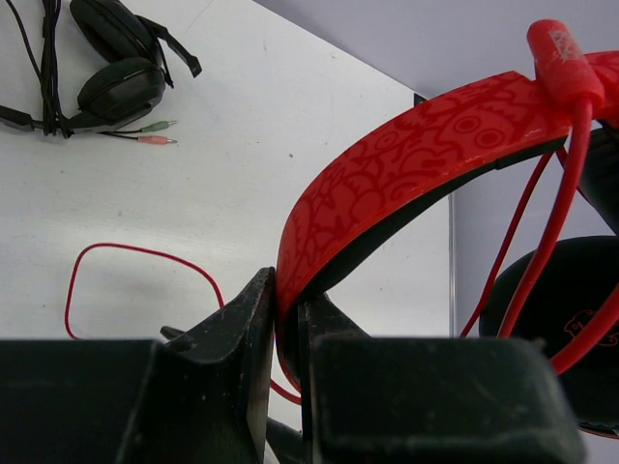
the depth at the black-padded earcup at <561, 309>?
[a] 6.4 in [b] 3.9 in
a
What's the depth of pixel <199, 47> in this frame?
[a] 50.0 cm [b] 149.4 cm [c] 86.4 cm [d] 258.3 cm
a
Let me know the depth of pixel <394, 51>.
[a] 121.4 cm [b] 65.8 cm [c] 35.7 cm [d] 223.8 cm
b
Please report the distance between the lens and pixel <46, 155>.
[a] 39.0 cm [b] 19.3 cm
a
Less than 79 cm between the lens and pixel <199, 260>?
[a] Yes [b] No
a
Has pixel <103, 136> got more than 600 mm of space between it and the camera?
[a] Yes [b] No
b
